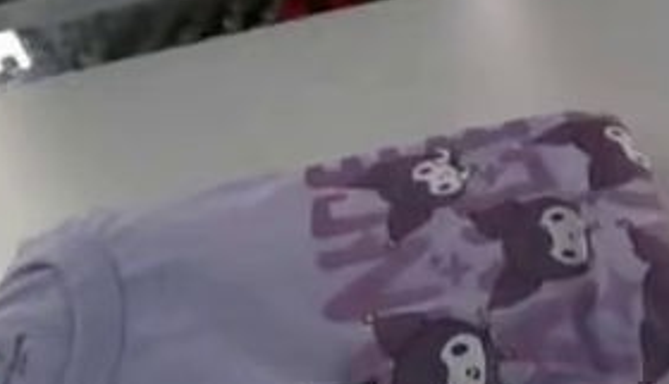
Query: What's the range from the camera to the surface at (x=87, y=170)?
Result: 0.509 m from the camera.
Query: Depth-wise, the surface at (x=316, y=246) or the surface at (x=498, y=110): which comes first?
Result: The surface at (x=316, y=246) is closer.
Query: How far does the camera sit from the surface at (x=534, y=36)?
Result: About 0.453 m.
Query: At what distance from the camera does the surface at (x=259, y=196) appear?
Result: 0.343 m, roughly.
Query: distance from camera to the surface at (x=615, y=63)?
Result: It's roughly 0.399 m from the lens.
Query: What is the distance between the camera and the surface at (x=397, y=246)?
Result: 0.298 m.
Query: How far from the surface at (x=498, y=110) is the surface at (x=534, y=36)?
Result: Looks like 0.080 m.
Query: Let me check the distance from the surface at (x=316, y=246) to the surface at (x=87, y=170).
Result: ~0.241 m
